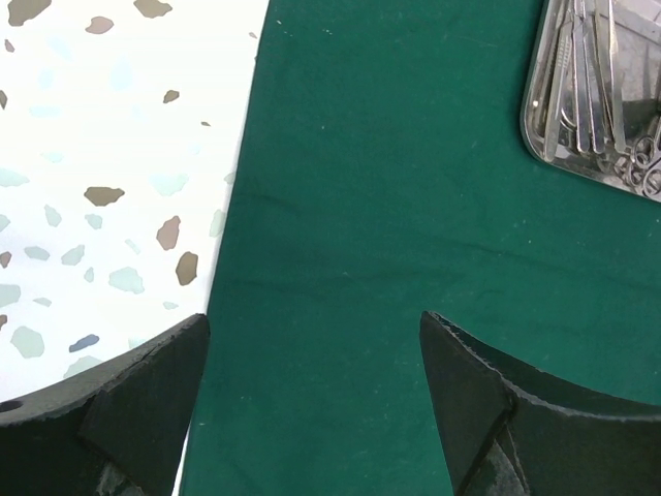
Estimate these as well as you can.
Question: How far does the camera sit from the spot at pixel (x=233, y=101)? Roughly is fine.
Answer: The camera is 24 centimetres from the spot at pixel (x=233, y=101).

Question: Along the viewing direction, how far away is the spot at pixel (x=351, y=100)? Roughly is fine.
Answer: About 26 centimetres.

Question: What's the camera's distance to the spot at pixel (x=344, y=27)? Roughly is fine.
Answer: The spot at pixel (x=344, y=27) sits about 25 centimetres away.

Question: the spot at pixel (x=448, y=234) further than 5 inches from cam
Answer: yep

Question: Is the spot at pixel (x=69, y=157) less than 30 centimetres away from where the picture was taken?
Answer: yep

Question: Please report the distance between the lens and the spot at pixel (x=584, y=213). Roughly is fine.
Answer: That's 33 centimetres.

